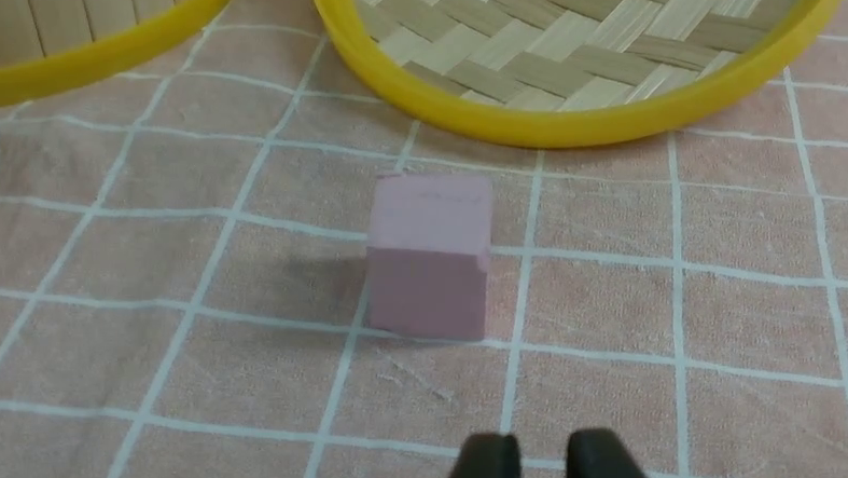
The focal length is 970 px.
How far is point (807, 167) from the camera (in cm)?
35.7
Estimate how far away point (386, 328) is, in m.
0.29
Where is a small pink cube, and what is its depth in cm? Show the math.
Location: (433, 208)
Endpoints: (422, 336), (433, 175)
Size in pixels = sqrt((433 - 422)^2 + (336 - 175)^2) = 161 px
Physical size ≈ 4.8 cm
Depth = focal length * physical size / size in pixels = 970 * 4.8 / 161 = 28.9 cm
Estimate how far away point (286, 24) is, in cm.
41.8
